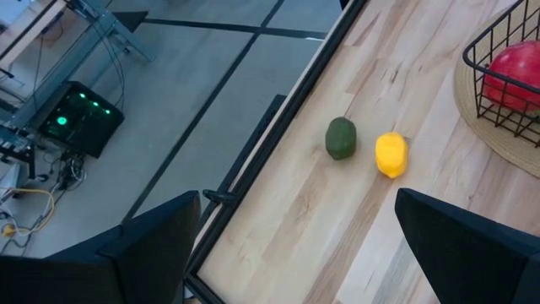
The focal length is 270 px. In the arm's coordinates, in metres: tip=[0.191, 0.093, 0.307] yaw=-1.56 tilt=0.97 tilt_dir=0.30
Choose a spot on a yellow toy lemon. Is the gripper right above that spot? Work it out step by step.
Yellow toy lemon: pixel (391, 146)
Going straight down, the gripper lands at: (375, 288)
Offset right in the picture ≈ 0.061 m
Offset up in the picture ≈ 0.181 m
Picture right, in the arm's axes = (cos(yaw), sin(yaw)) = (cos(-1.56), sin(-1.56)) = (0.011, -1.000)
Picture up, in the arm's axes = (-sin(yaw), cos(yaw)) = (1.000, 0.011)
Move = offset right × picture right + offset up × picture up = 0.061 × (0.011, -1.000) + 0.181 × (1.000, 0.011) = (0.182, -0.059) m
New position = tip + move = (0.191, 0.093) + (0.182, -0.059) = (0.373, 0.034) m
Length of the move = √(0.182² + (-0.059)²) = 0.191 m
Lined up (within 0.02 m)? 0.191 ≥ 0.02, so no
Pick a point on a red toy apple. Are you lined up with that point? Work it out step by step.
Red toy apple: pixel (516, 63)
Going straight down, the gripper lands at: (375, 288)
Offset right in the picture ≈ 0.225 m
Offset up in the picture ≈ 0.236 m
Picture right, in the arm's axes = (cos(yaw), sin(yaw)) = (cos(-1.56), sin(-1.56)) = (0.011, -1.000)
Picture up, in the arm's axes = (-sin(yaw), cos(yaw)) = (1.000, 0.011)
Move = offset right × picture right + offset up × picture up = 0.225 × (0.011, -1.000) + 0.236 × (1.000, 0.011) = (0.238, -0.222) m
New position = tip + move = (0.191, 0.093) + (0.238, -0.222) = (0.429, -0.129) m
Length of the move = √(0.238² + (-0.222)²) = 0.325 m
Lined up (within 0.02 m)? 0.325 ≥ 0.02, so no
